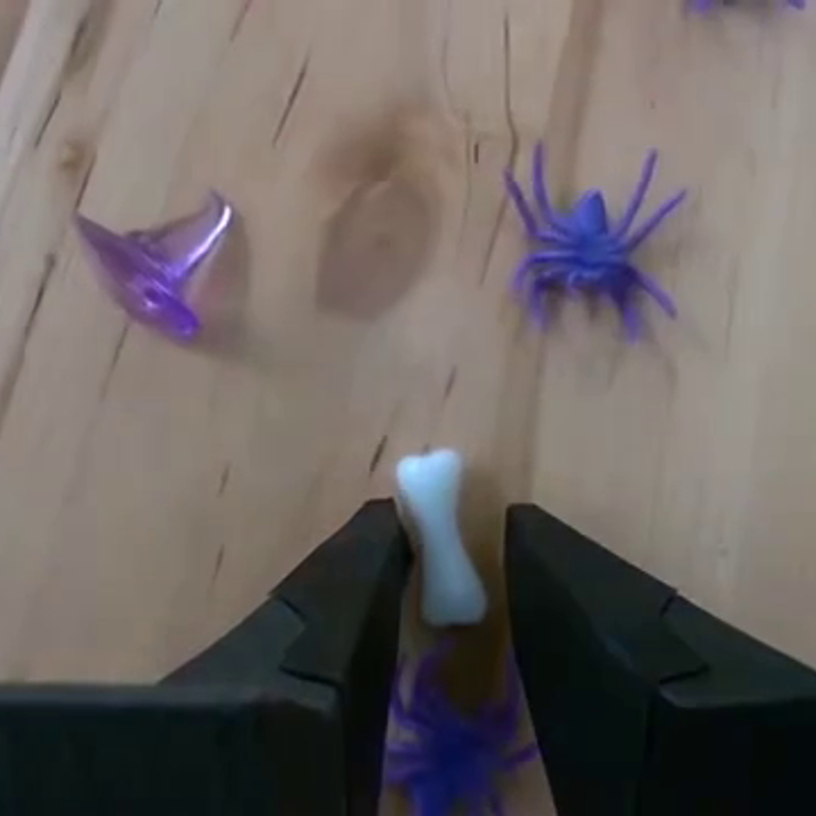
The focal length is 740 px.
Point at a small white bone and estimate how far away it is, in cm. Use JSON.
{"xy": [429, 474], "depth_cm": 10.8}
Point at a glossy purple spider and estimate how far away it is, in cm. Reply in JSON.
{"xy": [581, 261], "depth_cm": 11.7}
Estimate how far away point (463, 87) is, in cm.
12.1
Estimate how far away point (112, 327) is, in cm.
10.9
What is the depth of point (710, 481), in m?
0.114
